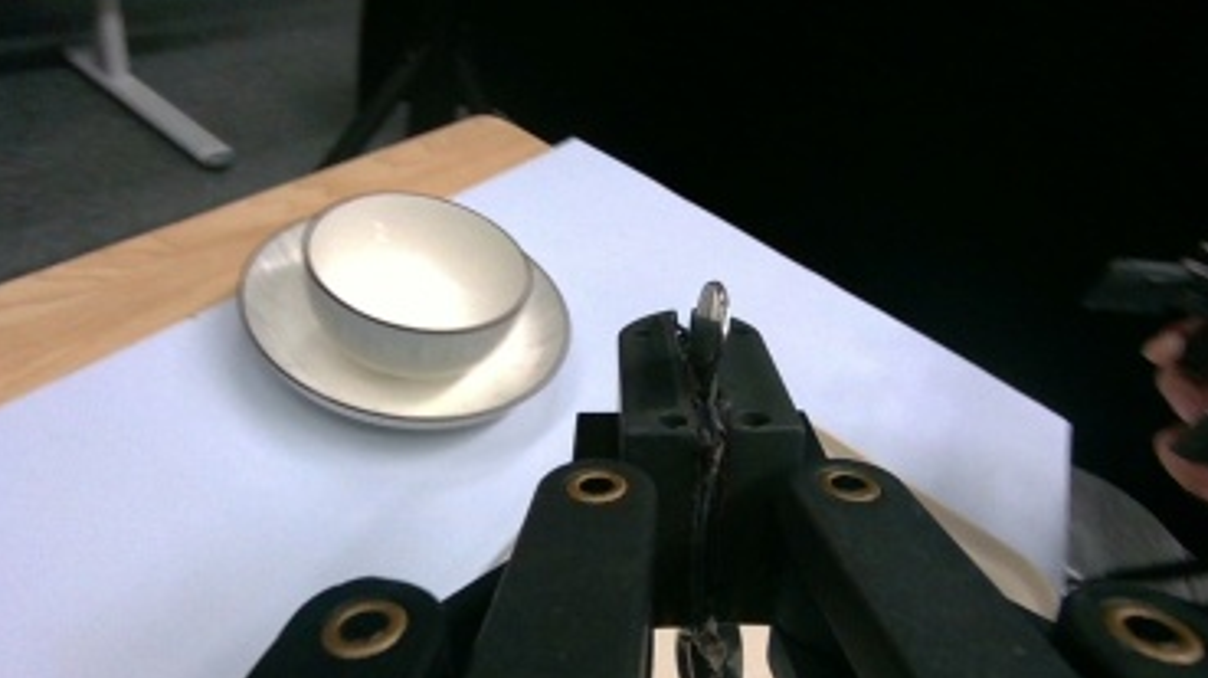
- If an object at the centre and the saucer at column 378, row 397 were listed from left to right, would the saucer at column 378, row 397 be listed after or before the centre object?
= before
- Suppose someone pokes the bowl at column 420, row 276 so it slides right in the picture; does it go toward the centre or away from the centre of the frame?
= toward the centre
